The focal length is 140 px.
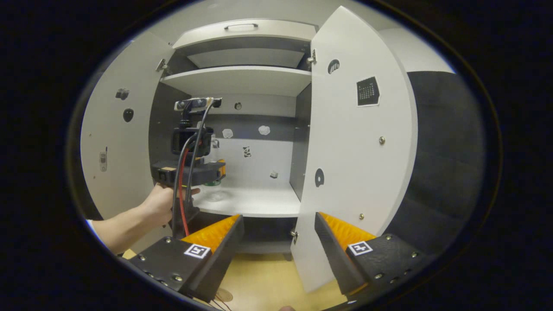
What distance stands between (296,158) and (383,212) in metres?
0.454

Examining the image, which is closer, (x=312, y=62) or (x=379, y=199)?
(x=379, y=199)

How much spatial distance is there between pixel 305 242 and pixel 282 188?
0.300m

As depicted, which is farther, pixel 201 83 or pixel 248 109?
pixel 248 109

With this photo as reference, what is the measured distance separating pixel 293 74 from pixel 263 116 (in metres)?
0.277

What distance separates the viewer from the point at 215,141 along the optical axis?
0.567m

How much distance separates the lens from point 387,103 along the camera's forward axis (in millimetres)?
97

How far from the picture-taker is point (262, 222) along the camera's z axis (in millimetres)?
627

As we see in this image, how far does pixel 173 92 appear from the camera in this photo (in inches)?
14.14

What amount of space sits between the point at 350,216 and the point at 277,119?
1.747ft

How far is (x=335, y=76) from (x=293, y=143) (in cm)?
42.4

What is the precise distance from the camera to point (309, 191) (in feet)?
1.045

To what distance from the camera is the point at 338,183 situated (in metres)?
0.200

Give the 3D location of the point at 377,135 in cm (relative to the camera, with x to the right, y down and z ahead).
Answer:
(11.0, -2.9, 12.0)

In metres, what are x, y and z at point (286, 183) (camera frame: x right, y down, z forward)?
(0.045, 0.131, 0.641)

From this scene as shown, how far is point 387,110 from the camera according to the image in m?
0.098

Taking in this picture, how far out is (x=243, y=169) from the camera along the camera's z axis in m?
0.604

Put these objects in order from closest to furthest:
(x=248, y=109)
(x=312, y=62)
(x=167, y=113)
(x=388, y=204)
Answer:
(x=388, y=204)
(x=312, y=62)
(x=167, y=113)
(x=248, y=109)

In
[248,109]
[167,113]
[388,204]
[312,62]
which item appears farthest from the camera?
[248,109]

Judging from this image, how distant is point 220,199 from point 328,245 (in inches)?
15.90

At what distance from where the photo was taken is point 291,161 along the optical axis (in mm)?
616

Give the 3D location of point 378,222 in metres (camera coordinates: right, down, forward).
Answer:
(0.108, 0.076, 0.101)

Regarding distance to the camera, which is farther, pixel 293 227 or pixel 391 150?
pixel 293 227
